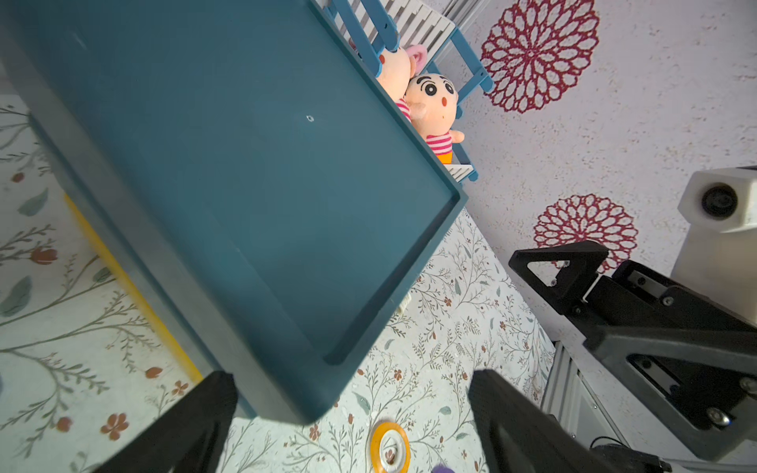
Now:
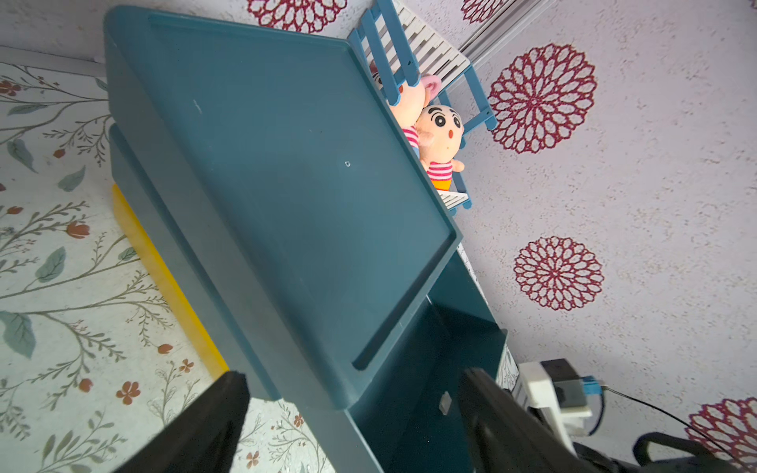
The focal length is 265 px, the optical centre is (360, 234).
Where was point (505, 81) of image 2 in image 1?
[496, 38]
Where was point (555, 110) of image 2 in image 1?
[555, 58]
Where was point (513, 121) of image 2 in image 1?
[511, 79]
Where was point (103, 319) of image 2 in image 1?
[80, 348]
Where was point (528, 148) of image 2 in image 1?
[531, 105]
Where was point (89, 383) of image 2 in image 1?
[68, 422]
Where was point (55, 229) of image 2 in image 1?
[18, 257]
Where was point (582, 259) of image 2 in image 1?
[610, 215]
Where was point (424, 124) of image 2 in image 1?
[413, 96]
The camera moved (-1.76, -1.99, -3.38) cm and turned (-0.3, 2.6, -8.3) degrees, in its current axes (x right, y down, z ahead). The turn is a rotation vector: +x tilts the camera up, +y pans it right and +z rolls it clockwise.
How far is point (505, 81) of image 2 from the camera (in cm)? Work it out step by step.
Same point in image 1: (496, 38)
Lens distortion: small, but non-square pixels can throw off triangulation
Estimated depth ~ 63.2 cm
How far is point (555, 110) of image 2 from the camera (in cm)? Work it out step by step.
Same point in image 1: (555, 58)
Lens distortion: small, but non-square pixels can throw off triangulation
Estimated depth ~ 58.0 cm
